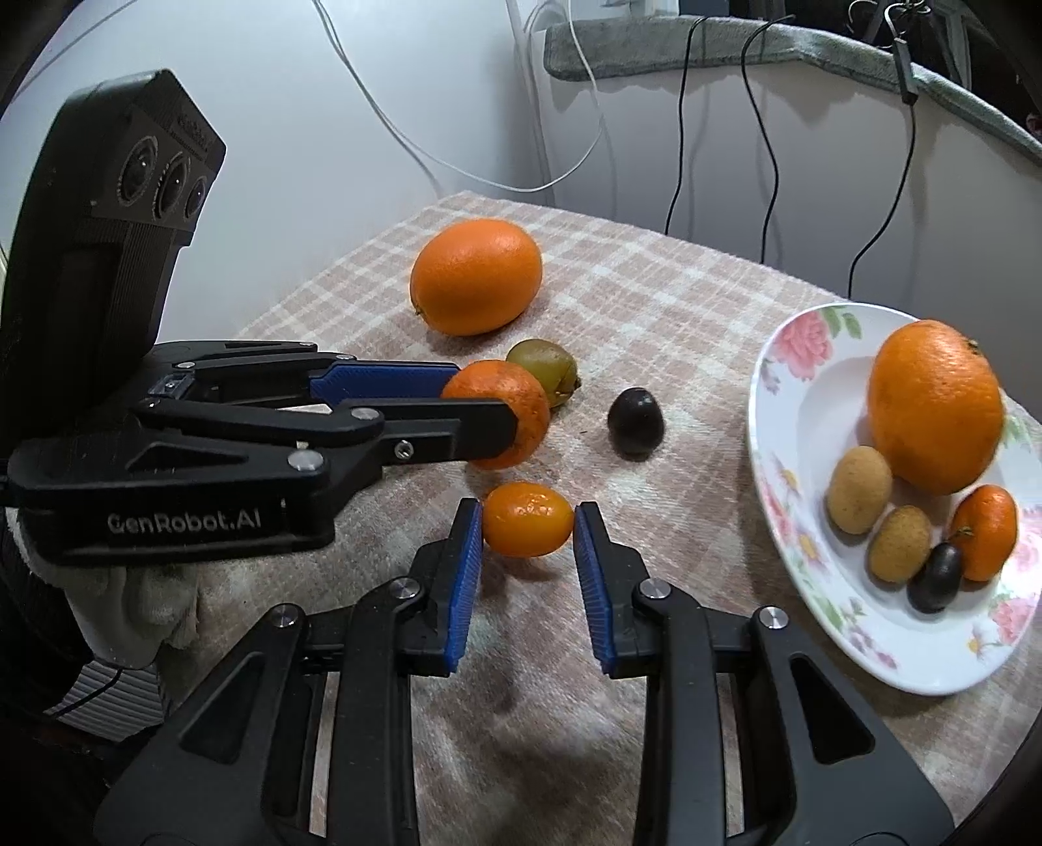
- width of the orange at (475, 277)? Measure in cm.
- About 7.2cm.
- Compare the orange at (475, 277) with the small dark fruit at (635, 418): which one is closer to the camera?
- The small dark fruit.
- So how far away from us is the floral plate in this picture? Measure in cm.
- About 14.1cm.
